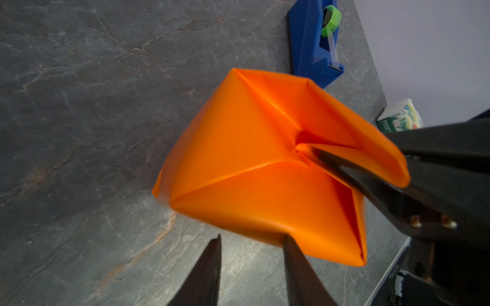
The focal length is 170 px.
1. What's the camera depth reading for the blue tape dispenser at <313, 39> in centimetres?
Approximately 28 centimetres.
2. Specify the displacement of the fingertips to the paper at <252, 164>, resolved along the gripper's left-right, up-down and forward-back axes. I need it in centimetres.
Move 0 centimetres to the right, 5 centimetres up and 1 centimetre forward.
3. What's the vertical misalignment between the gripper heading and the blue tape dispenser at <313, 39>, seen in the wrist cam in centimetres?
A correction of 11 centimetres up.
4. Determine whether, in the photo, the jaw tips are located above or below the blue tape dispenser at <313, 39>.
The jaw tips appear below the blue tape dispenser at <313, 39> in the photo.
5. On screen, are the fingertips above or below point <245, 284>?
The fingertips appear above point <245, 284> in the photo.
